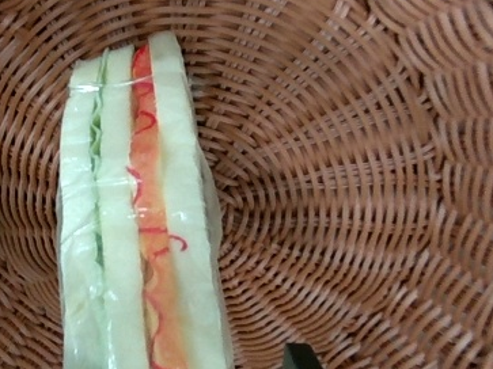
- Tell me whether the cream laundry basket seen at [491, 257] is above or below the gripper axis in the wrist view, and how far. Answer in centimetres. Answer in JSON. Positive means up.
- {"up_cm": null}
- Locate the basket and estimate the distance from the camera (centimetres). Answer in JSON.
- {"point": [385, 121], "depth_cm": 21.9}
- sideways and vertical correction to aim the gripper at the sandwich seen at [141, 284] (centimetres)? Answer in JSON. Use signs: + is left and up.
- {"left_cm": -0.3, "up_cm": 2.1}
